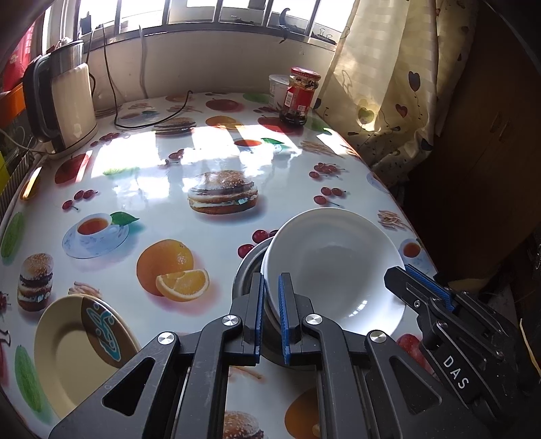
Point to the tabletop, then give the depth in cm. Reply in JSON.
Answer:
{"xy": [142, 182], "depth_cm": 25.3}

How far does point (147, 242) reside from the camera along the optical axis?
0.674 ft

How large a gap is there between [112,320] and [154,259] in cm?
8.7

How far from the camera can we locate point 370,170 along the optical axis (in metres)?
0.39

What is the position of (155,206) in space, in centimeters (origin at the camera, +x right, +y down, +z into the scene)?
(-14.4, -2.5, 23.5)

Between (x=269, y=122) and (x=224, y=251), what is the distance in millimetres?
337

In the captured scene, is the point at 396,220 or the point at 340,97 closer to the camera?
the point at 396,220

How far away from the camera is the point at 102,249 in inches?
7.27

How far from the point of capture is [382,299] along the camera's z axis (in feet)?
0.46

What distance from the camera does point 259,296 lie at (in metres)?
0.10

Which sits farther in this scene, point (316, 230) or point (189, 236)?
point (189, 236)

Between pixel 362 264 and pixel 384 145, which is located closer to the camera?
pixel 362 264

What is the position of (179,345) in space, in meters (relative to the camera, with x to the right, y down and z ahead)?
(-0.034, 0.045, 0.063)

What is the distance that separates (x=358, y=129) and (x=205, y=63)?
19.17 inches

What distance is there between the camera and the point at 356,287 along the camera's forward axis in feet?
0.51

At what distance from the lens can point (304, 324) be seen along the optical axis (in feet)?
0.25

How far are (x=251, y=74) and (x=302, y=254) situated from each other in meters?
0.59

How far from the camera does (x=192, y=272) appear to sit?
19.9 centimetres
